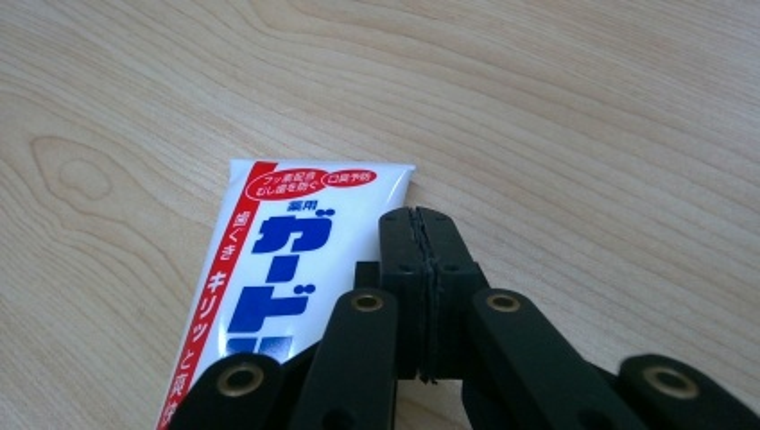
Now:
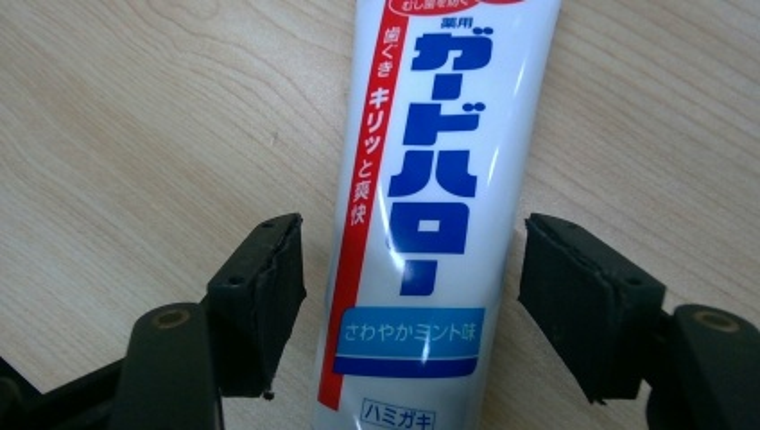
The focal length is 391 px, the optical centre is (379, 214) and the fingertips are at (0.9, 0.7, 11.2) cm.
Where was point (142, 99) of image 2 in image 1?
[13, 276]
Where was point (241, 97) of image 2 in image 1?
[114, 273]
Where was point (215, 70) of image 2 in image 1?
[96, 247]
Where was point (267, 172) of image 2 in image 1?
[126, 351]
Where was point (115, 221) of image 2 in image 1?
out of view
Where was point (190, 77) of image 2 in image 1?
[69, 254]
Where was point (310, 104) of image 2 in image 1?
[181, 278]
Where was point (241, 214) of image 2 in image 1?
[88, 400]
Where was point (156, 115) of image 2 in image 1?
[23, 293]
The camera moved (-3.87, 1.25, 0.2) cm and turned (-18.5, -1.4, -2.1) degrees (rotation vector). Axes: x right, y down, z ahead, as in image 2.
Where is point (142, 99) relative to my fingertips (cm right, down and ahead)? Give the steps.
Same point in image 1: (13, 276)
Lens distortion: small
With the camera's turn undone = (13, 276) rotated by (18.5, 1.4, 2.1) degrees = (28, 136)
Parallax in x = 28 - 142 = -114 px
Pixels from centre = 28 - 379 = -351 px
Depth = (focal length × move right - pixels from centre × move ahead) / parallax = (391 × (-3.87) - (-351) × 0.2) / (-114) = (-1513.17 - (-70.2)) / (-114) = -1442.97 / (-114) = 12.7 cm
Right of the camera = (x - centre x) × depth / focal length = (142 - 379) × 12.7 / 391 = -7.7 cm
Down from the camera = (y - centre y) × depth / focal length = (99 - 214) × 12.7 / 391 = -3.7 cm
From the fingertips = (right, down, depth) - fingertips = (-7.7, -3.7, 12.7) - (0.9, 0.7, 11.2) = (-8.6, -4.4, 1.5) cm
Between the fingers? no
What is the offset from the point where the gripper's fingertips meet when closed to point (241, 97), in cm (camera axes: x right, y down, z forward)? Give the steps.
Same point in image 1: (114, 273)
Lens distortion: small
With the camera's turn undone = (114, 273) rotated by (18.5, 1.4, 2.1) degrees = (126, 136)
Parallax in x = 126 - 241 = -115 px
Pixels from centre = 126 - 379 = -253 px
Depth = (focal length × move right - pixels from centre × move ahead) / parallax = (391 × (-3.87) - (-253) × 0.2) / (-115) = (-1513.17 - (-50.6)) / (-115) = -1462.57 / (-115) = 12.7 cm
Right of the camera = (x - centre x) × depth / focal length = (241 - 379) × 12.7 / 391 = -4.5 cm
Down from the camera = (y - centre y) × depth / focal length = (97 - 214) × 12.7 / 391 = -3.8 cm
From the fingertips = (right, down, depth) - fingertips = (-4.5, -3.8, 12.7) - (0.9, 0.7, 11.2) = (-5.4, -4.5, 1.5) cm
Between the fingers? no
